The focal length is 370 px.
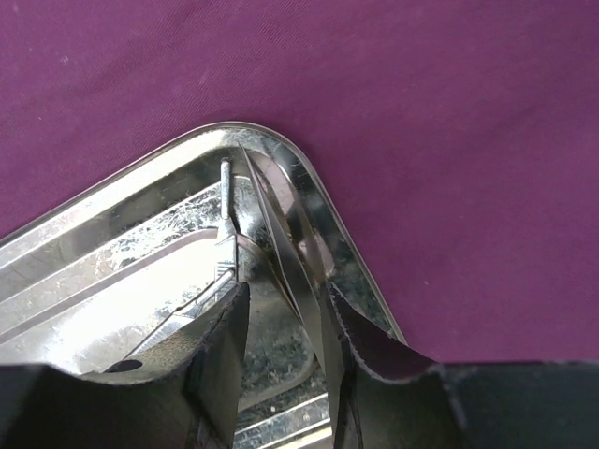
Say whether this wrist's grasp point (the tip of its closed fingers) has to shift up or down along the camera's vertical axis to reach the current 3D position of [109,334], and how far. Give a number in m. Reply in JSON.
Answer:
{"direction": "down", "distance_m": 0.025}

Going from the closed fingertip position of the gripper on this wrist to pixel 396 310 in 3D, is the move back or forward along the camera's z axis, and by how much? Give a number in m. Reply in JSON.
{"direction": "forward", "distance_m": 0.019}

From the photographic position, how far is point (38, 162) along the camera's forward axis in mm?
139

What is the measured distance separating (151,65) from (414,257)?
127 millimetres

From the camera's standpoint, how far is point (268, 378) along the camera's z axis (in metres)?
0.178

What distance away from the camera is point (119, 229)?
14.9cm

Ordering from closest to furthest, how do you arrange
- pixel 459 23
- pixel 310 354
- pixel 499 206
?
pixel 459 23
pixel 499 206
pixel 310 354

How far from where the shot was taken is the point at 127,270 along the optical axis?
15.6cm

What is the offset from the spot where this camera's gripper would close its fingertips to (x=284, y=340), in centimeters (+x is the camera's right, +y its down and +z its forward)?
(-0.2, 2.8, 2.2)

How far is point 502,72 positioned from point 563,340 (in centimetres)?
13.2

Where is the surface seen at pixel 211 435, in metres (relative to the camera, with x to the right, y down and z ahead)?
(-0.020, 0.044, 0.077)

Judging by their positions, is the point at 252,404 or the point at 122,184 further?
the point at 252,404

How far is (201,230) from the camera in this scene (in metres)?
0.150

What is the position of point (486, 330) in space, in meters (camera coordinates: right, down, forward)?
(0.086, 0.049, 0.173)

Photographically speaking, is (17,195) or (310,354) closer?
(17,195)

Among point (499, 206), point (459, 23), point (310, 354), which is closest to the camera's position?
point (459, 23)

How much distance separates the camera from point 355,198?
148 millimetres

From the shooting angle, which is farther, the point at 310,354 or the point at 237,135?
the point at 310,354

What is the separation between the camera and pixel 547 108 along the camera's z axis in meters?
0.137

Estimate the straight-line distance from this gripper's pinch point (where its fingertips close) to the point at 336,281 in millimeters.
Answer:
24

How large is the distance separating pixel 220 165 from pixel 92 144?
4.9 centimetres

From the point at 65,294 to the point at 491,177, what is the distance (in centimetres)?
18.8

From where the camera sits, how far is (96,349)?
169 millimetres

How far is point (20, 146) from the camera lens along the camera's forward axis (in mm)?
136

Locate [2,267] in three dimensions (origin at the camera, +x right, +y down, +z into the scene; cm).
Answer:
(-12.8, 1.7, 15.3)

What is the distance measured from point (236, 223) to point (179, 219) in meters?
0.023

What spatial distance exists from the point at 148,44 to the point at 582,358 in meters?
0.240
